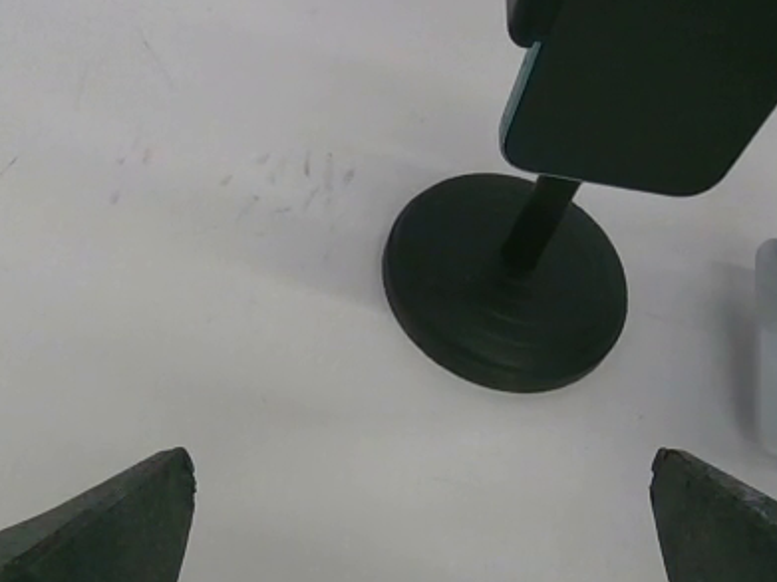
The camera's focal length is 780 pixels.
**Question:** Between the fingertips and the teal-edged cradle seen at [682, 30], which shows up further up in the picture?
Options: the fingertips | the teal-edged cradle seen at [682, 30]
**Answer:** the teal-edged cradle seen at [682, 30]

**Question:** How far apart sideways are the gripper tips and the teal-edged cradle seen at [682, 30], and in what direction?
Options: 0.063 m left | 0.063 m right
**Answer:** 0.063 m right

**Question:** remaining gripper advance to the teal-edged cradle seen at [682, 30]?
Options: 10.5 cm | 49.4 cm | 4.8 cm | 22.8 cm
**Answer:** 10.5 cm

